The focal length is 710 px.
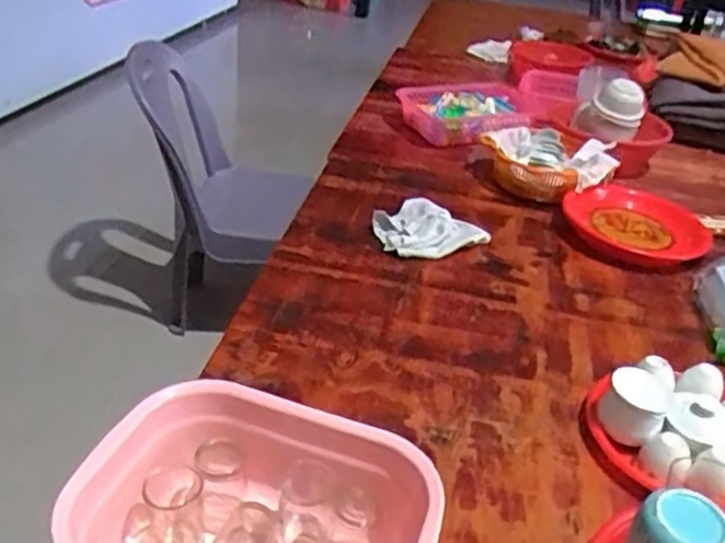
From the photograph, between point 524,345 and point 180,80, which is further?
point 180,80

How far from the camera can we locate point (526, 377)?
946 millimetres

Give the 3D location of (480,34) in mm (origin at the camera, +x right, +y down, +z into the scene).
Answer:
(429, -864, 2597)

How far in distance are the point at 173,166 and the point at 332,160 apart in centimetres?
32.4

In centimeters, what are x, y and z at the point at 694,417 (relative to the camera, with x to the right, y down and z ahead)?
(38.5, 16.9, 82.6)

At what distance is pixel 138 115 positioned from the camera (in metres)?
2.307

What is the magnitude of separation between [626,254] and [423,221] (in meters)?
0.352

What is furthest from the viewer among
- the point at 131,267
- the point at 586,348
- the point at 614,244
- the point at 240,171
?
the point at 131,267

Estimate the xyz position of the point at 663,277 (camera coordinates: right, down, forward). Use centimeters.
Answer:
(49.9, 1.0, 118.2)

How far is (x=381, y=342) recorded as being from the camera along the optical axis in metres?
0.988

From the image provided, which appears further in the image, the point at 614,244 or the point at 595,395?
the point at 614,244

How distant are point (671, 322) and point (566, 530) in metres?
0.458

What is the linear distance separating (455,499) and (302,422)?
0.644 ft

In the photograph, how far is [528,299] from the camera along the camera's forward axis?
112.0cm

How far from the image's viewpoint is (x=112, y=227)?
7.241ft

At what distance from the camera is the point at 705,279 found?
1.135m

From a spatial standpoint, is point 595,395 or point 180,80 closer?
point 595,395

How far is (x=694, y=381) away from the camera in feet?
2.884

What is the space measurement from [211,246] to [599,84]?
93.3cm

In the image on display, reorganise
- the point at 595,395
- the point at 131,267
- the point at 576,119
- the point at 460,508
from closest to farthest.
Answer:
the point at 460,508, the point at 595,395, the point at 576,119, the point at 131,267

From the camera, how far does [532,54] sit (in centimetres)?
225.8

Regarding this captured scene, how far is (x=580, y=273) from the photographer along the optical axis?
1.214 m

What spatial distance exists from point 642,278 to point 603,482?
483 mm
